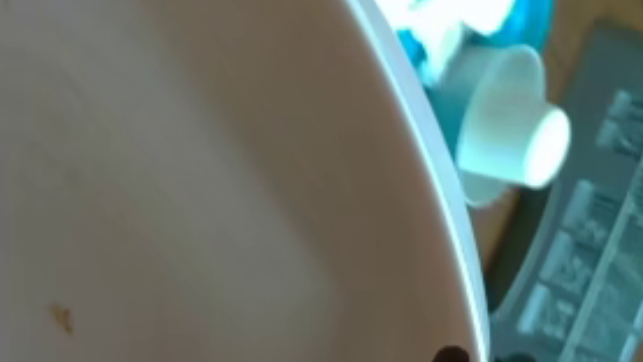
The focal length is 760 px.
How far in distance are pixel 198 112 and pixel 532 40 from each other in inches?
20.15

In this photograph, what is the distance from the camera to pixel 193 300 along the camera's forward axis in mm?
138

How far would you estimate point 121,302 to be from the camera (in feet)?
0.472

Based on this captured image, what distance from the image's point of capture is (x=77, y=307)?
0.147 m

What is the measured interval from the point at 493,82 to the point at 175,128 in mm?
400

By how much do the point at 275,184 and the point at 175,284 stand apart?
3.0 centimetres

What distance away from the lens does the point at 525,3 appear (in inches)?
22.59

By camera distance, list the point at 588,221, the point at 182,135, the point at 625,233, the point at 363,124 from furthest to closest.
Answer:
the point at 625,233
the point at 588,221
the point at 182,135
the point at 363,124

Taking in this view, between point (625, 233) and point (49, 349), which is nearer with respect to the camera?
point (49, 349)

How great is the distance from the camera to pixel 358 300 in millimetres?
118

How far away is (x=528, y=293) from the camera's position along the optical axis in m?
0.680

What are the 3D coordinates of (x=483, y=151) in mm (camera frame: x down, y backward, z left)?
(-19, -497, -109)

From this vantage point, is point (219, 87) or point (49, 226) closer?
point (219, 87)

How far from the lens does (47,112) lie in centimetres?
13.8

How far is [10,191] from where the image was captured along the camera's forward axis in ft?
0.478

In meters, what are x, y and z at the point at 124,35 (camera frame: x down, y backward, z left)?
(-0.023, -0.126, 0.030)

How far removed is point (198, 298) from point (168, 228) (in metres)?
0.013

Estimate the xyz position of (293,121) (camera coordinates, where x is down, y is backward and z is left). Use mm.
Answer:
(-9, -113, 4)

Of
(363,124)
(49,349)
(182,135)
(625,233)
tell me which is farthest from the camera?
(625,233)

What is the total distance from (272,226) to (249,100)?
2.1 cm

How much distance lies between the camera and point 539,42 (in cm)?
59.2

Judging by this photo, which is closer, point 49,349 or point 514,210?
point 49,349

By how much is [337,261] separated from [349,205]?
0.036 feet
